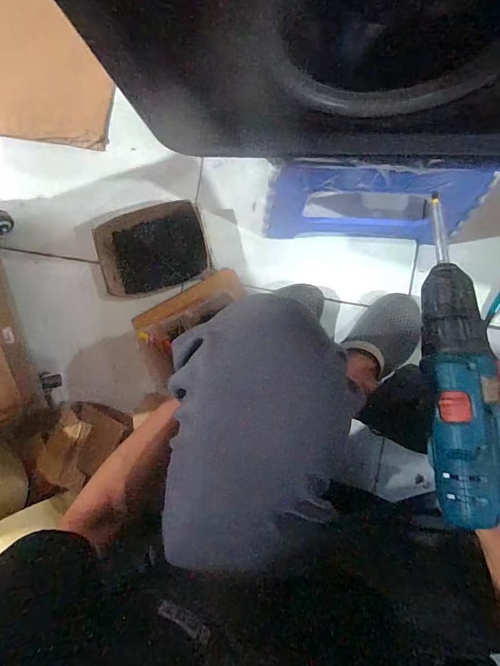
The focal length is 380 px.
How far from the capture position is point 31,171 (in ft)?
2.319

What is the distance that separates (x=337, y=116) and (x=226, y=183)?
34.2 centimetres

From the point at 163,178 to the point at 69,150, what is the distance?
0.178m

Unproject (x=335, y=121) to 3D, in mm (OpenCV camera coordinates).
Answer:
(88, -216, 374)

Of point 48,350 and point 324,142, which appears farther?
point 48,350

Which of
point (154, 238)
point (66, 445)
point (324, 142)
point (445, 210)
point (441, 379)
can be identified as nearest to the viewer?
point (441, 379)

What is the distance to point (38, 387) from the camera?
2.166ft

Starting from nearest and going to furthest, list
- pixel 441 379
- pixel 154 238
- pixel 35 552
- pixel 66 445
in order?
pixel 441 379, pixel 35 552, pixel 66 445, pixel 154 238

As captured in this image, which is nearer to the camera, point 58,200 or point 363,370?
point 363,370

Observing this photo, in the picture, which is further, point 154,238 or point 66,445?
point 154,238

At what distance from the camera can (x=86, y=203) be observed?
71.0 centimetres

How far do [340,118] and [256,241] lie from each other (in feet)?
1.049

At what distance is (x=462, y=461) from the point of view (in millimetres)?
245

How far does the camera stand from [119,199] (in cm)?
70.9

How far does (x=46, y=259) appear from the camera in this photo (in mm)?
698

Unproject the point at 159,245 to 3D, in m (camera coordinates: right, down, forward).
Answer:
(-0.160, -0.156, 0.676)

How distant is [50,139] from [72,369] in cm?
42.2

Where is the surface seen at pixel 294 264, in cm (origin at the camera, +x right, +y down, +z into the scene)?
(8.1, -12.5, 67.6)

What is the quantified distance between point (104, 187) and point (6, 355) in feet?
1.108

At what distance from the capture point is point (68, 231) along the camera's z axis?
2.316ft

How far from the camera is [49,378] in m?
0.711

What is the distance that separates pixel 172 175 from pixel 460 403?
0.626 m

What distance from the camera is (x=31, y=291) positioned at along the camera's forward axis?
0.698 m
